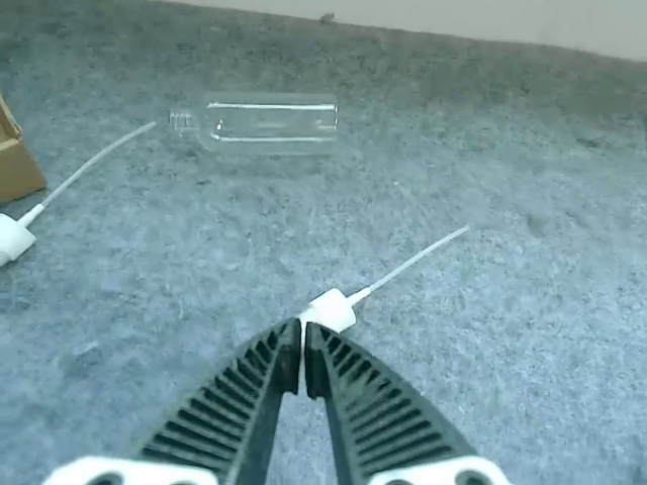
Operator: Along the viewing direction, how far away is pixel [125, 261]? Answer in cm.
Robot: 26 cm
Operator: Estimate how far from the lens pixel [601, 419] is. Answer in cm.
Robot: 24 cm
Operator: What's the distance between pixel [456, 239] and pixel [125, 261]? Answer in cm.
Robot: 20 cm
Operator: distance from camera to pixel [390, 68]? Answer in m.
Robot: 0.39 m
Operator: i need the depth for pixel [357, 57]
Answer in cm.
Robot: 40 cm
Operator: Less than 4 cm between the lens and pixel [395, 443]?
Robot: no
